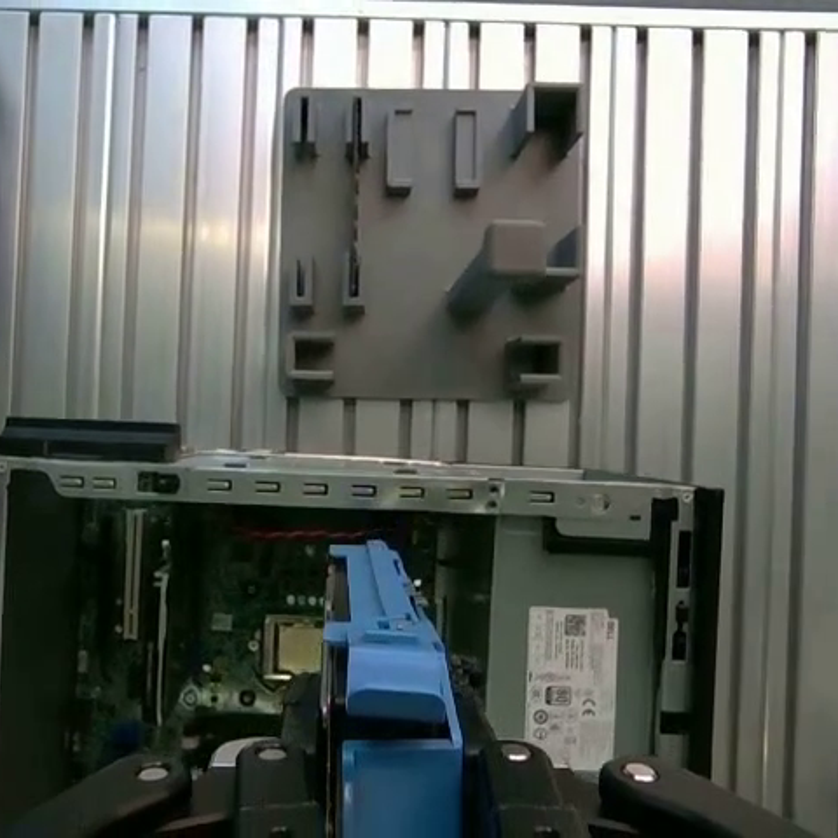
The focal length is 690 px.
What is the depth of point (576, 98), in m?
0.445
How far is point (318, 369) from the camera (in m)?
0.469
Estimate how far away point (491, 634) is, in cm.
32.9
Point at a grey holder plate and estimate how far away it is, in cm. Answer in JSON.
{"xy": [432, 240], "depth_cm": 47.9}
